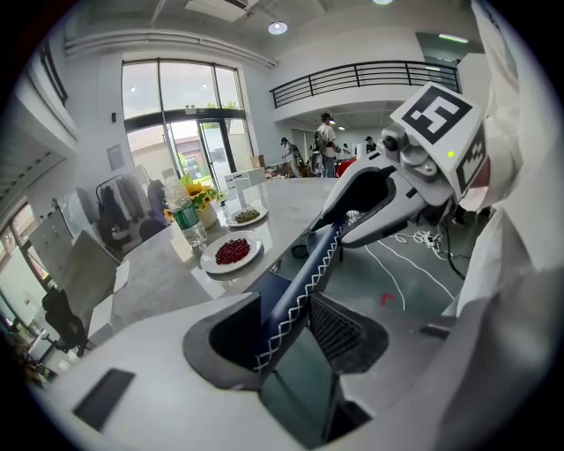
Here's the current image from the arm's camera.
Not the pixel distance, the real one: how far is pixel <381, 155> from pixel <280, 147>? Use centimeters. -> Just about 559 cm.
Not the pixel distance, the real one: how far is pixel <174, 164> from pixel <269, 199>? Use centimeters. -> Just about 347 cm.
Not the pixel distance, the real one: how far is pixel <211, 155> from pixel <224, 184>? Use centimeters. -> Just about 92 cm.
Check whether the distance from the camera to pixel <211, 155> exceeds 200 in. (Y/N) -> N
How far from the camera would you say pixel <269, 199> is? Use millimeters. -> About 628 mm.
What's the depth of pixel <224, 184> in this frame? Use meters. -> About 3.67 m.
